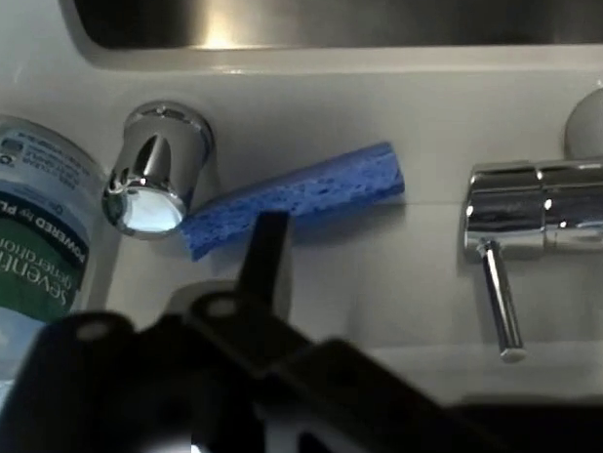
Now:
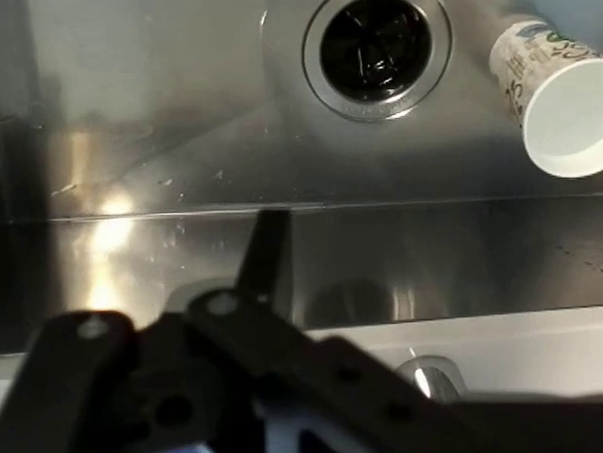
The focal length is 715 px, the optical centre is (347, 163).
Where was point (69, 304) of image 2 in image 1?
[197, 11]
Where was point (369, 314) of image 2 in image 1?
[549, 38]
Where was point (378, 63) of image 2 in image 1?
out of view
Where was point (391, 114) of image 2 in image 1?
out of view
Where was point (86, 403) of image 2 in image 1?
on the gripper
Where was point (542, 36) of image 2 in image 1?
out of view
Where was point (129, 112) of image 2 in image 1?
out of view
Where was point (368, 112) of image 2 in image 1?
out of view
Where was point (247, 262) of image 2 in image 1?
on the gripper
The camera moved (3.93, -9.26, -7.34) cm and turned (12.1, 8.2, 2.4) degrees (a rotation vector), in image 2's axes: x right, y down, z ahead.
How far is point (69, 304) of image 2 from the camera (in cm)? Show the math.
Match in image 1: (197, 11)
Lens distortion: small
Without the rotation = (197, 11) rotated by (-12.1, -8.2, -2.4) degrees = (87, 170)
Shift in y = 170 - 304 = -134 px
Pixels from centre = 170 - 163 = 7 px
Depth = (focal length × move down - pixels from centre × move ahead) / shift = (715 × (-9.26) - 7 × (-7.34)) / (-134) = (-6620.9 - (-51.38)) / (-134) = -6569.52 / (-134) = 49.0 cm
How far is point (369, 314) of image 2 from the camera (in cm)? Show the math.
Match in image 1: (549, 38)
Lens distortion: small
Without the rotation = (549, 38) rotated by (-12.1, -8.2, -2.4) degrees = (438, 186)
Shift in y = 186 - 314 = -128 px
Pixels from centre = 186 - 163 = 23 px
Depth = (focal length × move down - pixels from centre × move ahead) / shift = (715 × (-9.26) - 23 × (-7.34)) / (-128) = (-6620.9 - (-168.82)) / (-128) = -6452.08 / (-128) = 50.4 cm
